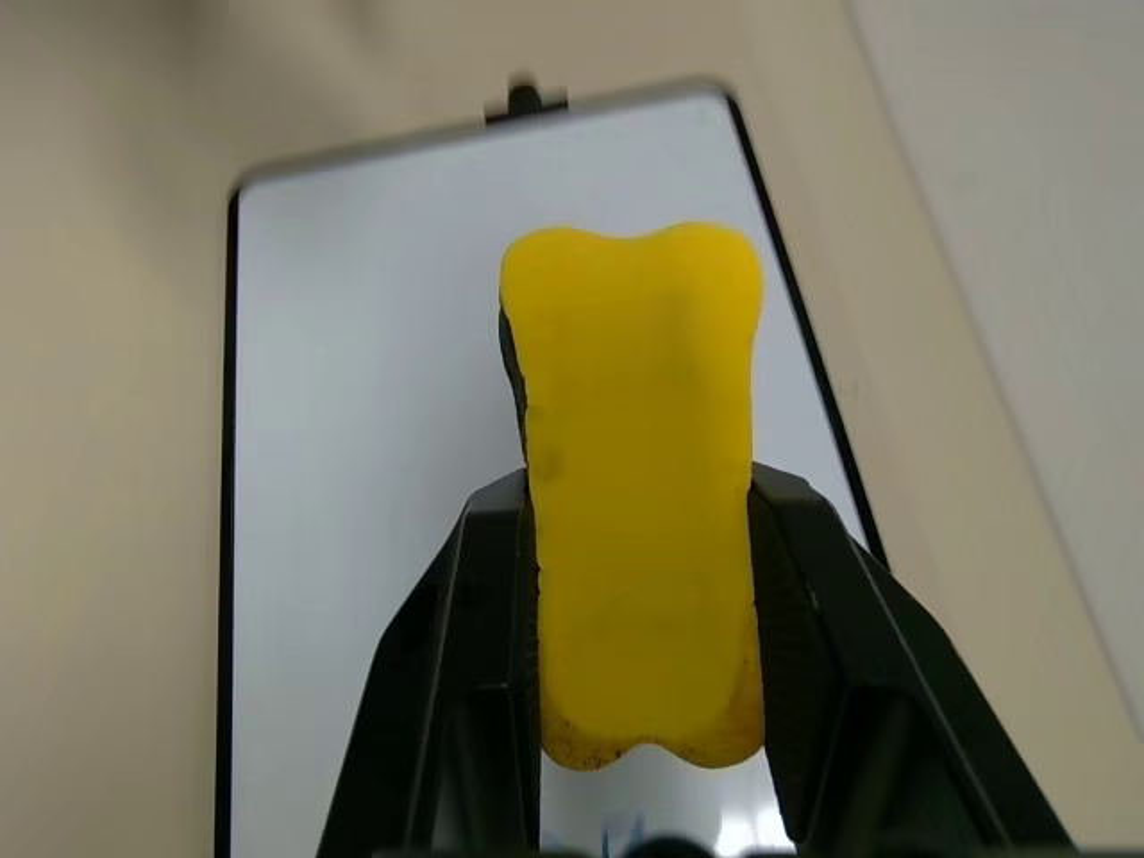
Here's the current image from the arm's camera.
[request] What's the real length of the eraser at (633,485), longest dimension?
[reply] 6.1 centimeters
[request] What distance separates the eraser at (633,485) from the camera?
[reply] 8.3 centimeters
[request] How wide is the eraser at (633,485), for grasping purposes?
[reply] 2.5 centimeters
